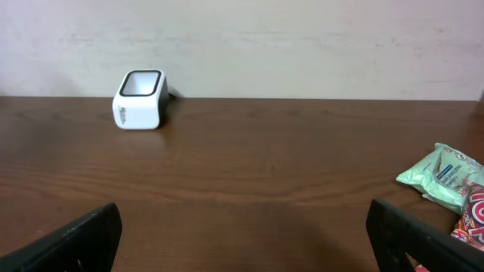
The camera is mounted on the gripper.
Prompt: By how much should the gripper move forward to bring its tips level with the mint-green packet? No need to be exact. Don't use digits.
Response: Twenty-one centimetres

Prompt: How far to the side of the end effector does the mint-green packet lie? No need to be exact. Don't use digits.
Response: Twenty-seven centimetres to the right

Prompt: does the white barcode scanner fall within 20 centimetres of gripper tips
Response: No

